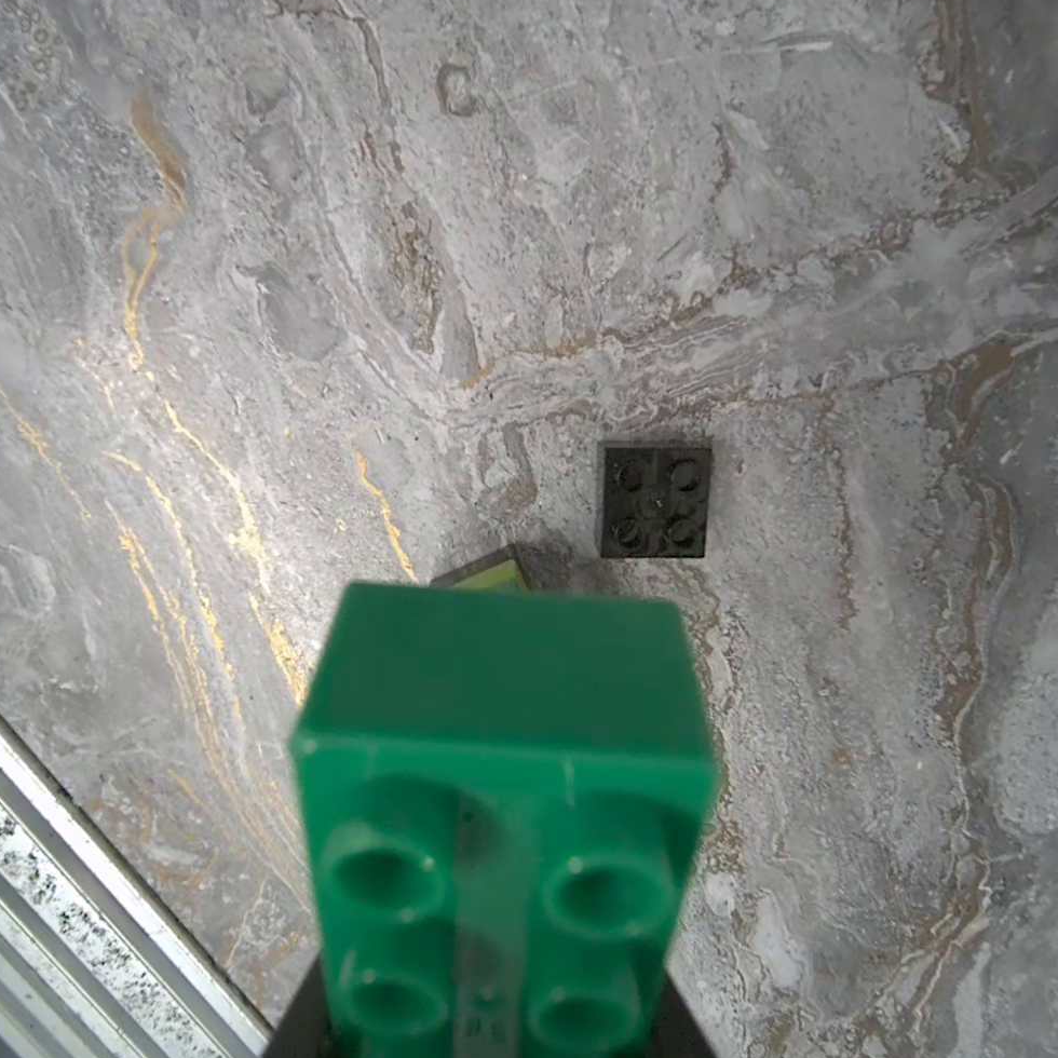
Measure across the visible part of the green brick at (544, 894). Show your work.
True size ≈ 2.8 cm
Edge pixels: (312, 877), (679, 904)
Size in pixels = √((679 - 312)² + (904 - 877)²) = 368 px
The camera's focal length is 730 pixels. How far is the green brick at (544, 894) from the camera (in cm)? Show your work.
Distance = focal length · true size / size in pixels = 730 · 2.8 / 368 = 5.6 cm
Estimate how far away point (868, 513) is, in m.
0.24
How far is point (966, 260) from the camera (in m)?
0.22
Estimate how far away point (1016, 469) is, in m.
0.23
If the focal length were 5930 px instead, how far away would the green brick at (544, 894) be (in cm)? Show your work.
Distance = focal length · true size / size in pixels = 5930 · 2.8 / 368 = 45.1 cm
